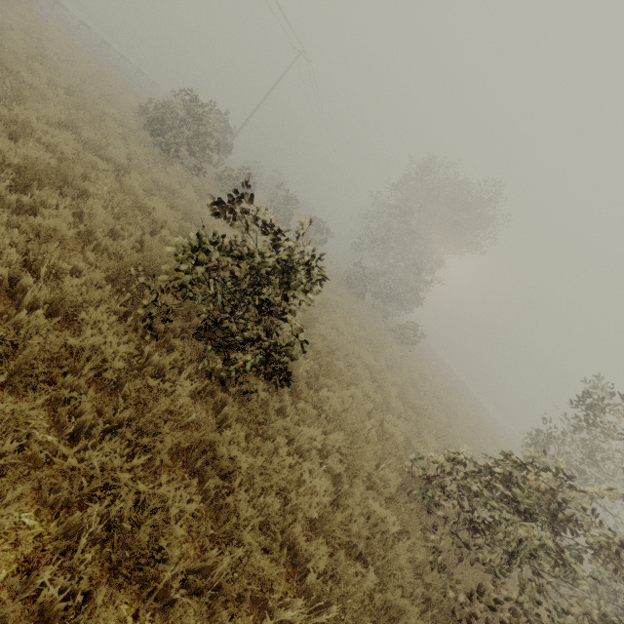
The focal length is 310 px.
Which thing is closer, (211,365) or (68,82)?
(211,365)

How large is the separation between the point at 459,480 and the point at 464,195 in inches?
897

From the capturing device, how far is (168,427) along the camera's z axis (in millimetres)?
3373

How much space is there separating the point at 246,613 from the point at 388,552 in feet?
8.19

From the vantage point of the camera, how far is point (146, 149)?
466 inches

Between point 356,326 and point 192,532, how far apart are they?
510 inches

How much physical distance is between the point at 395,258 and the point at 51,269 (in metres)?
25.6

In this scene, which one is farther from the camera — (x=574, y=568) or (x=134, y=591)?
(x=574, y=568)

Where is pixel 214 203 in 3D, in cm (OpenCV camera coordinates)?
(-137, -154, 441)

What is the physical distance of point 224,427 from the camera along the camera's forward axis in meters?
4.73

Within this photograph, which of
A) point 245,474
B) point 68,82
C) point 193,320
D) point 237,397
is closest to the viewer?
point 245,474

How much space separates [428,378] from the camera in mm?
22188

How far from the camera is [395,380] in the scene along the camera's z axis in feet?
44.4

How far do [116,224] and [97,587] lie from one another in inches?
237

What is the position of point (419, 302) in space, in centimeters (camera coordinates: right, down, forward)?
(909, -78, 2633)

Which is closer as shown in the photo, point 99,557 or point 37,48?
point 99,557

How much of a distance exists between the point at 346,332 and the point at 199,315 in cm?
943

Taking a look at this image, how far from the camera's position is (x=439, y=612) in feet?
16.0

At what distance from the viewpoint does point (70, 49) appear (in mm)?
17984

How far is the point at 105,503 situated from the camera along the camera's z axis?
274 cm

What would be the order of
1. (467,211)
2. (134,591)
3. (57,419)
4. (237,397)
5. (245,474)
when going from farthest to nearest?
(467,211) → (237,397) → (245,474) → (57,419) → (134,591)
